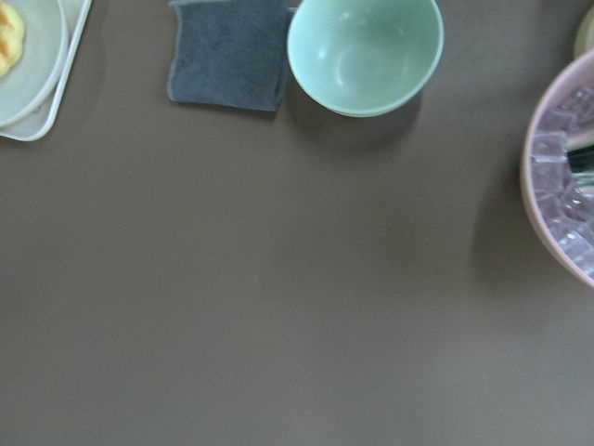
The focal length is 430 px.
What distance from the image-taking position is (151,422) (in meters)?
0.423

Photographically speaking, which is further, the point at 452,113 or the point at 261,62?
the point at 261,62

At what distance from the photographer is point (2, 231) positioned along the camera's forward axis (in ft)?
1.578

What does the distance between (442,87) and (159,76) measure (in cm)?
29.5

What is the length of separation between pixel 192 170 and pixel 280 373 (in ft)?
0.724

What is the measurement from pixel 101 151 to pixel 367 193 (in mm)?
291

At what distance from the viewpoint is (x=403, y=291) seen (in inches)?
15.55

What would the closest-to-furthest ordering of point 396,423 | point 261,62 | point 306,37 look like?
point 396,423, point 306,37, point 261,62

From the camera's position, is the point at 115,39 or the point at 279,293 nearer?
the point at 279,293

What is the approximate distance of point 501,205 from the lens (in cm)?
38.5

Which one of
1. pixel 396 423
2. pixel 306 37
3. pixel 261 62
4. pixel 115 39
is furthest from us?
pixel 115 39

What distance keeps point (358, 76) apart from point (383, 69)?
0.025 m

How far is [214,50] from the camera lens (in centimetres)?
46.1

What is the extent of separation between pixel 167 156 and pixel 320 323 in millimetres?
234

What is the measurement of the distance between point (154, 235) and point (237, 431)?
0.211 metres

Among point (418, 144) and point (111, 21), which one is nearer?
point (418, 144)

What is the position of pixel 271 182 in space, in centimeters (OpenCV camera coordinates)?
(-2.7, -3.9, 42.6)

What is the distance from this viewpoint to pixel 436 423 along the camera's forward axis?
37.7 cm

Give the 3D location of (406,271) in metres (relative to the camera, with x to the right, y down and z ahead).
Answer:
(0.100, 0.046, 0.397)

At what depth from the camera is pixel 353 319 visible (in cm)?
40.0

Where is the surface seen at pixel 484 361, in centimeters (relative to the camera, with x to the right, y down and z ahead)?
(16.2, 12.2, 37.2)

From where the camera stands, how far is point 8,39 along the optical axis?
497 mm

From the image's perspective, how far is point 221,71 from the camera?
45.5 centimetres
